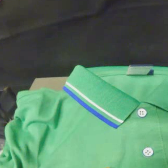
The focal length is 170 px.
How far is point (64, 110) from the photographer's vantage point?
19.1cm

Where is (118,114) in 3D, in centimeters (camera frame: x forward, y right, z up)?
(15.5, 3.2, -3.3)

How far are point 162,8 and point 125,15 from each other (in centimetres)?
11.4

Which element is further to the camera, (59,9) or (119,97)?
(59,9)

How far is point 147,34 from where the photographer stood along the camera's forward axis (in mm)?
507

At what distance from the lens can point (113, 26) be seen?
52.2 cm

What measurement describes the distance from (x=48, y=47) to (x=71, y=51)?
9.3 centimetres

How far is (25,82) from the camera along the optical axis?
767 mm

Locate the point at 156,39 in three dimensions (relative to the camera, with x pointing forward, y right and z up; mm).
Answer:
(508, 225, 178)

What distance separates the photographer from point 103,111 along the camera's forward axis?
0.16 m

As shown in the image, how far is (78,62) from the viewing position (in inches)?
25.59

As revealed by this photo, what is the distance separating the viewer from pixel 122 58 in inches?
23.43

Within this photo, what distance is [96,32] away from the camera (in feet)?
1.80

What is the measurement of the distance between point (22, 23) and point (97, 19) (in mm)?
276

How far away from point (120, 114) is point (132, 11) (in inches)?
17.28

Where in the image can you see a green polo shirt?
(146,137)

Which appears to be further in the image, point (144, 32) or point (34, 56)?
point (34, 56)

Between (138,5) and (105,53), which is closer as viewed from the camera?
(138,5)
